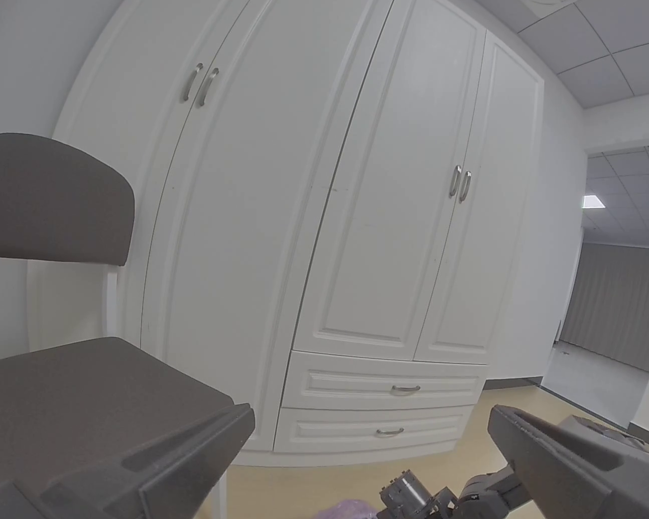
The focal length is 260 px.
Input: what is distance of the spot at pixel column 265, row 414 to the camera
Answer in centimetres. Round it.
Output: I'd say 68 cm.
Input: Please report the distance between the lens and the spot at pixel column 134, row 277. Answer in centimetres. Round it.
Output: 59 cm, roughly.
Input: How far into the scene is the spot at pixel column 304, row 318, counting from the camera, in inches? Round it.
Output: It's roughly 27 in from the lens.
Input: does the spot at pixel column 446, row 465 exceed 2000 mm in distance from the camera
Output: no
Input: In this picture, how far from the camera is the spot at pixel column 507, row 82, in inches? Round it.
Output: I'd say 30 in.
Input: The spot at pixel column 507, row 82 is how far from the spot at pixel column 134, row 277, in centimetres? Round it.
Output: Around 142 cm, point to point.
